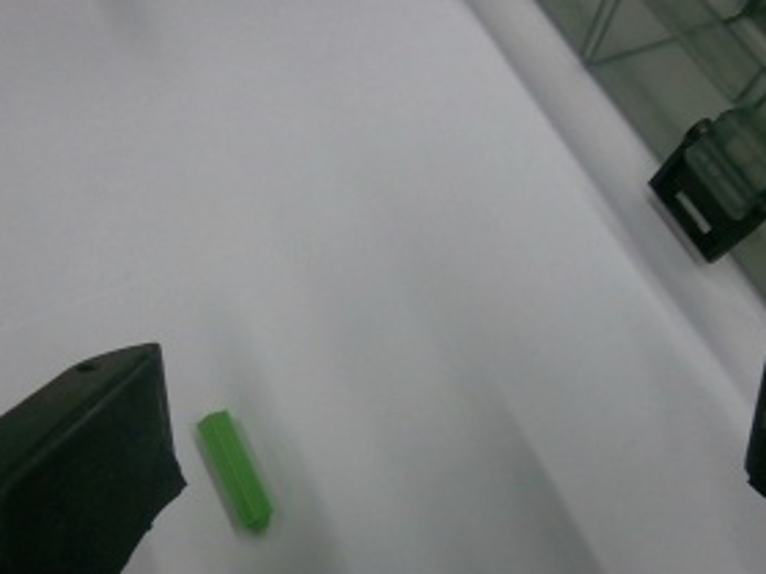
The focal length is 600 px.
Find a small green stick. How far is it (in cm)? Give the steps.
Position in the image: (234, 471)
Edge pixels: (208, 413), (261, 531)
Apparent size = √((261 − 208)² + (531 − 413)²) = 129 px
True size ≈ 2.7 cm
Distance from the camera = focal length × true size ÷ apparent size = 600 × 2.7 ÷ 129 = 12.6 cm
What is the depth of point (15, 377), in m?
0.129
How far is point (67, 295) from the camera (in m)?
0.138
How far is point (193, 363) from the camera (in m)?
0.134
